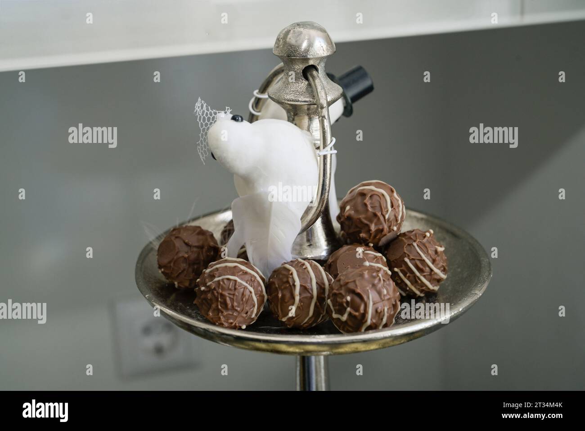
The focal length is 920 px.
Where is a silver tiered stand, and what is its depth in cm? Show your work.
Pixel: (316, 236)
Endpoints: (293, 25), (325, 388)
Apparent size = sqrt((325 - 293)**2 + (388 - 25)**2) = 364 px
Real size ~ 19.1 cm
Depth = focal length * real size / apparent size = 920 * 19.1 / 364 = 48.3 cm
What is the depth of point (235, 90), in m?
0.74
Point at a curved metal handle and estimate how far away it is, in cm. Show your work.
Pixel: (323, 159)
Endpoints: (312, 224), (316, 67)
Apparent size = sqrt((316 - 312)**2 + (224 - 67)**2) = 157 px
Real size ~ 8.0 cm
Depth = focal length * real size / apparent size = 920 * 8.0 / 157 = 46.9 cm
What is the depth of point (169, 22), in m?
0.60
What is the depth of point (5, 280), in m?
0.73
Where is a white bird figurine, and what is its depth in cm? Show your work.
Pixel: (265, 183)
Endpoints: (258, 120), (269, 275)
Apparent size = sqrt((269 - 258)**2 + (275 - 120)**2) = 155 px
Real size ~ 7.8 cm
Depth = focal length * real size / apparent size = 920 * 7.8 / 155 = 46.3 cm
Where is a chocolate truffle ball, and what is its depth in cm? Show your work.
Pixel: (363, 300)
Endpoints: (329, 314), (395, 286)
Apparent size = sqrt((395 - 329)**2 + (314 - 286)**2) = 72 px
Real size ~ 3.5 cm
Depth = focal length * real size / apparent size = 920 * 3.5 / 72 = 44.7 cm
